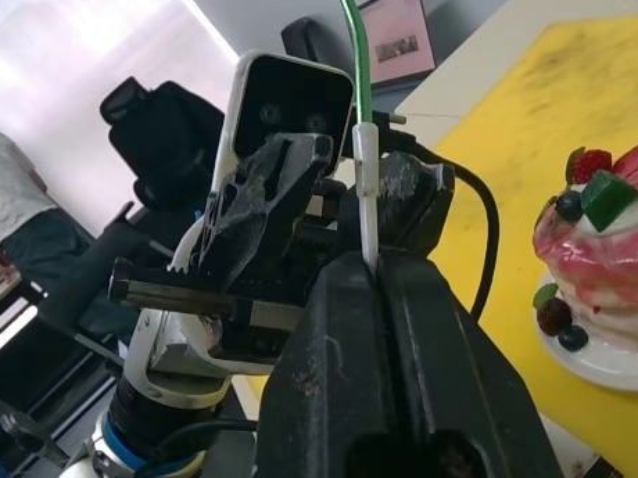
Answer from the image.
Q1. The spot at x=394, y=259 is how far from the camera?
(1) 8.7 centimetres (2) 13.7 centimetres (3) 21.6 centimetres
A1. (1)

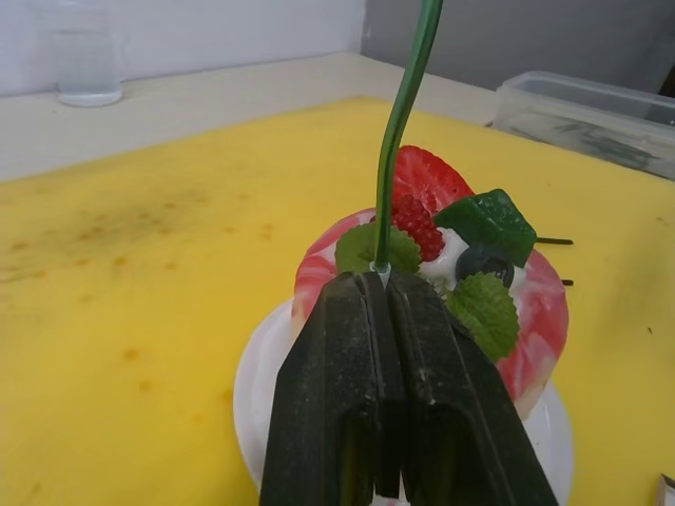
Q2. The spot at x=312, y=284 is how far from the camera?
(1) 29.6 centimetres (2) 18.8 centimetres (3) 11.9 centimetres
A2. (3)

